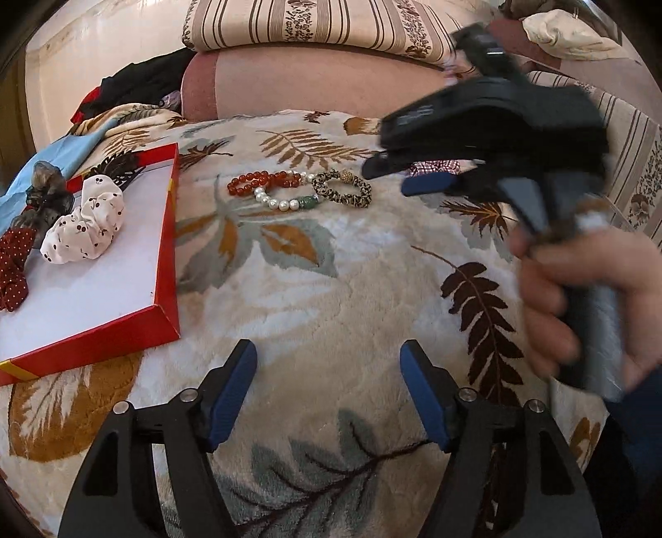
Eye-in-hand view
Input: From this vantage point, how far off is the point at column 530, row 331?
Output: Approximately 3.7 in.
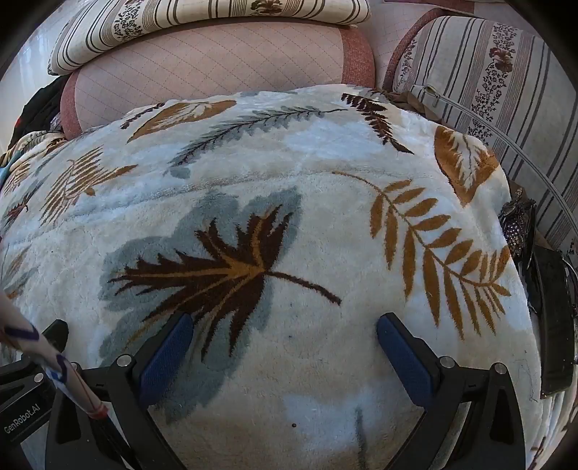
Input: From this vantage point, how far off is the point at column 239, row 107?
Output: Approximately 10.5 in.
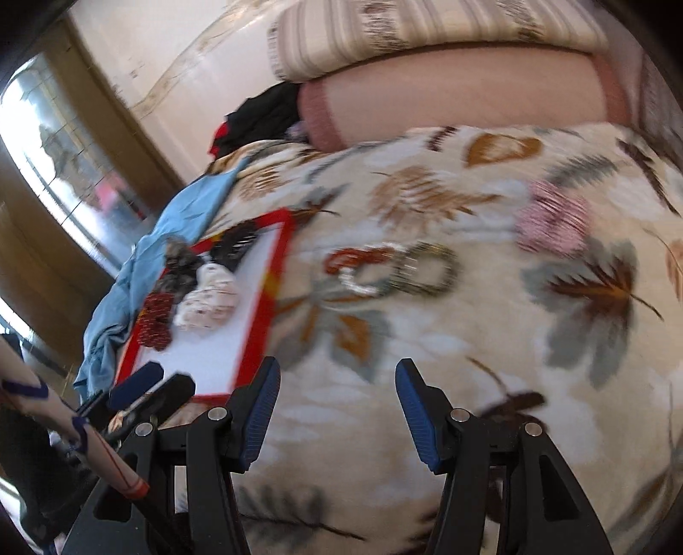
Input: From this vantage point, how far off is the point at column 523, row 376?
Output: Approximately 5.4 in.
